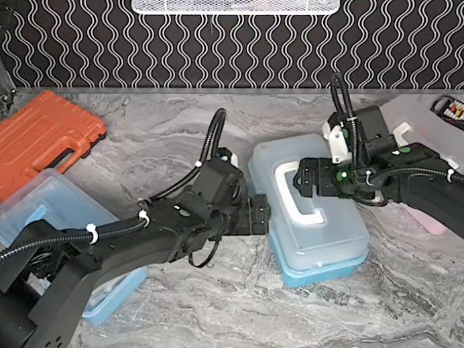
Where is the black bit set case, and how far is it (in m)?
(460, 114), 1.156 m
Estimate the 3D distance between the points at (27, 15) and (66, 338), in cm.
81.8
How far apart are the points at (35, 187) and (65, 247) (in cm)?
44.6
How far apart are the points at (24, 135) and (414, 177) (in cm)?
79.9
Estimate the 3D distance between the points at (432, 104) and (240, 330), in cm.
71.1
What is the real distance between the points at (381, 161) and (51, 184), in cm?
60.3
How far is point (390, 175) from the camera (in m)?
0.660
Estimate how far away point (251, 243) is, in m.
0.973
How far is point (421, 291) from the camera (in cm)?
91.1
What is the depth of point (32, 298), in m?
0.504
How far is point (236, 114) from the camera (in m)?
1.194
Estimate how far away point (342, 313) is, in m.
0.886
